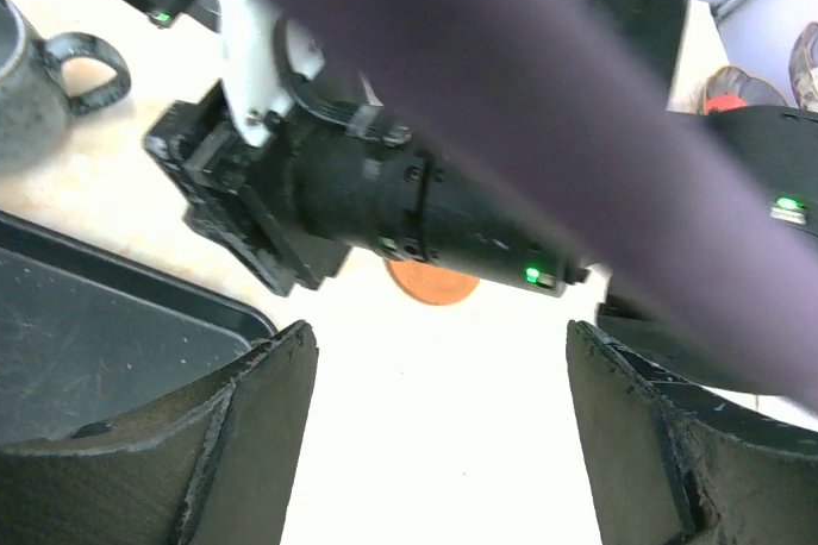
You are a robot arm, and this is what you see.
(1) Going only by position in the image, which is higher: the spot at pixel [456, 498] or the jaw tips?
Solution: the jaw tips
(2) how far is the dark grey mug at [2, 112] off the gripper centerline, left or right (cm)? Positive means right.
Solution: -22.6
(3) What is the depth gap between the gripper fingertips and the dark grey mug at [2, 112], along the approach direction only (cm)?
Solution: 14.9
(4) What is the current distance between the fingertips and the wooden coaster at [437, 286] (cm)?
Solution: 26.8
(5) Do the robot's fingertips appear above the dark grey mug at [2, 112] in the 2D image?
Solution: no
